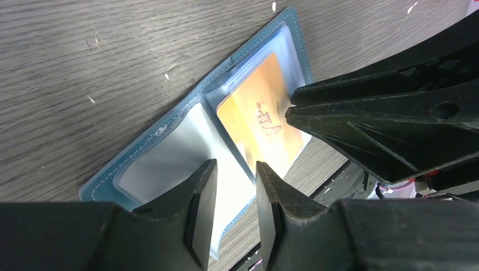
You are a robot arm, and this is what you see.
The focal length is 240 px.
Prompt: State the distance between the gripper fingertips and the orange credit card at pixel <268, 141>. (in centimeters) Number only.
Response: 3.2

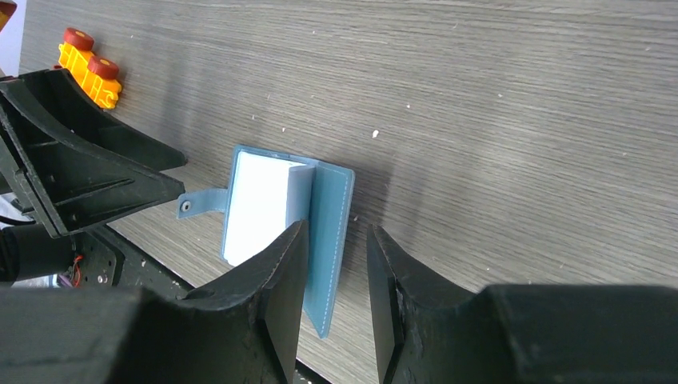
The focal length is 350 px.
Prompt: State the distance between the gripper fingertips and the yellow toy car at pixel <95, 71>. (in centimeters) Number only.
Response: 36.1

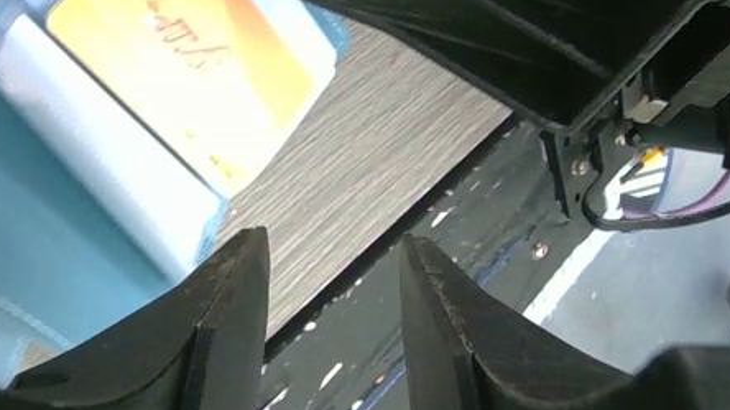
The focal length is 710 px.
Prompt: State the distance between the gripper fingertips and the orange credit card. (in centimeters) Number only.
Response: 10.5

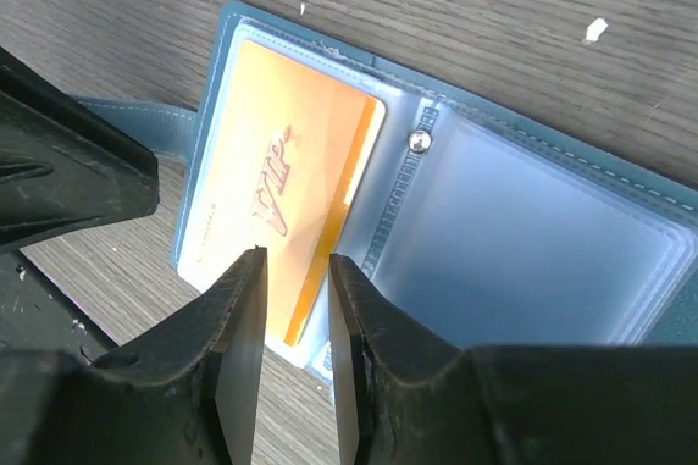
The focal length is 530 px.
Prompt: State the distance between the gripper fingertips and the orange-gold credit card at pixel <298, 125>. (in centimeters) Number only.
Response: 4.1

